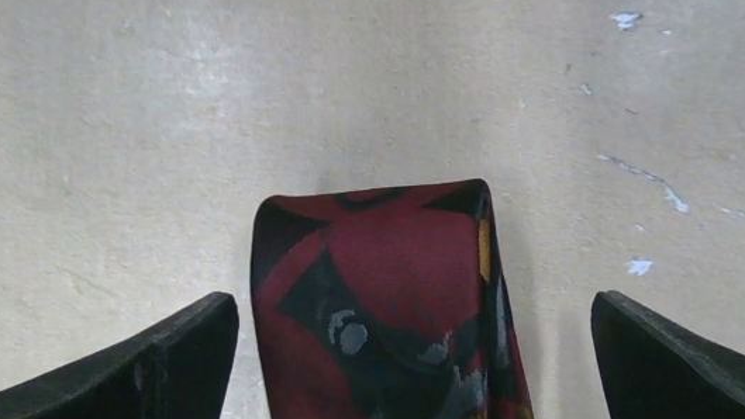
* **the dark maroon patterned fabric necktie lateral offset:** left 0.5 centimetres
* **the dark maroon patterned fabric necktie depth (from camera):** 12.6 centimetres
